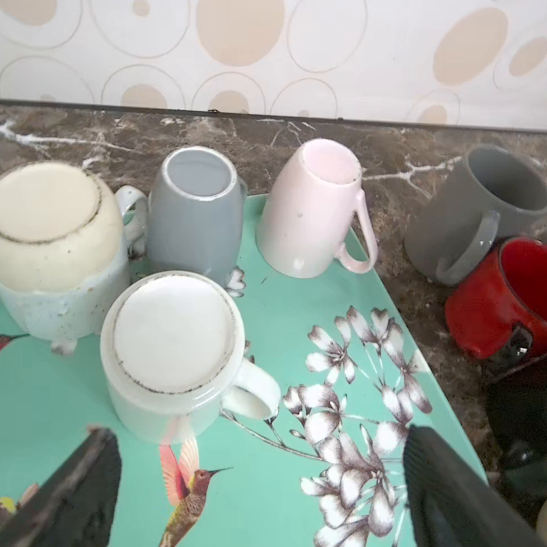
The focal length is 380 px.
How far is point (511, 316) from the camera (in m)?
0.29
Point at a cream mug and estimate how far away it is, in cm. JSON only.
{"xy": [47, 227], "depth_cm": 22.3}
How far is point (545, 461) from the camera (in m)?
0.24
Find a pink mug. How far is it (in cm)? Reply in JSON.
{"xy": [316, 210], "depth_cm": 29.8}
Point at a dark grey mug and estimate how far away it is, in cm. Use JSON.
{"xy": [485, 204], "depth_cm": 31.5}
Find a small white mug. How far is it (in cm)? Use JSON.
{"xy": [173, 343], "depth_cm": 21.2}
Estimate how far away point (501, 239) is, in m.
0.33
